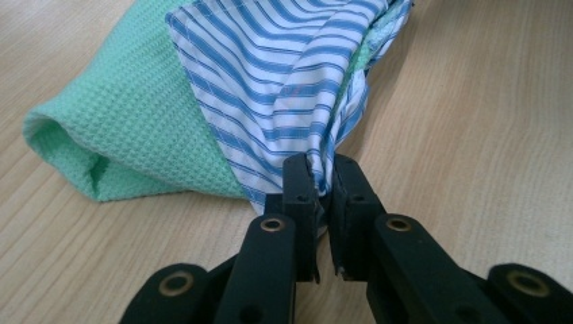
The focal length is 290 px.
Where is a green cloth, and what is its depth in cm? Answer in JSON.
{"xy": [127, 127], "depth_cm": 9.2}
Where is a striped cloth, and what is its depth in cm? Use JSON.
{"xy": [284, 87], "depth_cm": 11.7}
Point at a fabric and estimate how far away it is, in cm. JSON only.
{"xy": [323, 177], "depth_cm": 9.5}
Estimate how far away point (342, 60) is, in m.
0.105
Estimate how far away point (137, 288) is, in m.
0.107
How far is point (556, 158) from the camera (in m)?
0.119
